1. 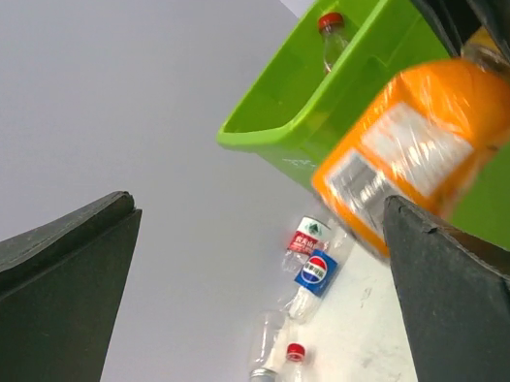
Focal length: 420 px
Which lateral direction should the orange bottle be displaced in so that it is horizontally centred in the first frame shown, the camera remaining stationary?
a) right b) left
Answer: b) left
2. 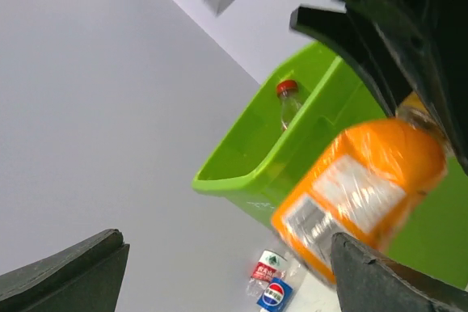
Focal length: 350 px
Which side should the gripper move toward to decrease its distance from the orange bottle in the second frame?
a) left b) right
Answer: b) right
